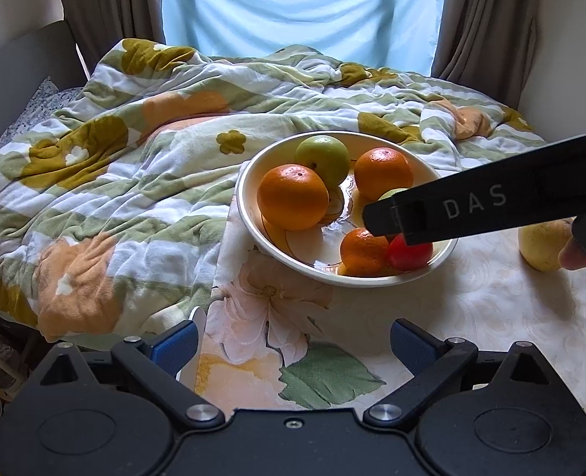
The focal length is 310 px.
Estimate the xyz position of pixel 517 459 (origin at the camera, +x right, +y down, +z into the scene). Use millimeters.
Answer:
(43, 41, 36)

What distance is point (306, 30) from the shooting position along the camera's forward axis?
1.173m

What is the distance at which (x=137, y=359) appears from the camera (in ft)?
0.261

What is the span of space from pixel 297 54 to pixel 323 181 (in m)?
0.985

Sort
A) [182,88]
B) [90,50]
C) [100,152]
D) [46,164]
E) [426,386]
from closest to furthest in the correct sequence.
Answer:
[426,386] → [46,164] → [100,152] → [182,88] → [90,50]

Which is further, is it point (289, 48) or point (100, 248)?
point (289, 48)

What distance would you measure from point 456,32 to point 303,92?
890 millimetres

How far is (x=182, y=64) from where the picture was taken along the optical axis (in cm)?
75.0

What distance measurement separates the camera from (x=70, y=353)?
0.244 ft

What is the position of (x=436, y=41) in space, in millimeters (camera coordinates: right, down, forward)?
(689, -961, 1162)

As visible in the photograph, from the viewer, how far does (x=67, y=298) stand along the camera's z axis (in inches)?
16.70

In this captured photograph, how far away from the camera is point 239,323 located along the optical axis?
209 millimetres

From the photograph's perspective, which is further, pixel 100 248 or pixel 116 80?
pixel 116 80

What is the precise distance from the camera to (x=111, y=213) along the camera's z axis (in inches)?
21.42

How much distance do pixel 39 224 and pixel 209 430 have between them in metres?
0.688

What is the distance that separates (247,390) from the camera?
0.178 meters

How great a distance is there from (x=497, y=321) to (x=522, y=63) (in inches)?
55.66

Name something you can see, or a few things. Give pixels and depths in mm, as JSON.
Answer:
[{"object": "flowered tablecloth", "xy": [481, 307], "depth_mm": 217}, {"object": "rumpled quilt", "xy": [127, 162], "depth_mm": 665}]
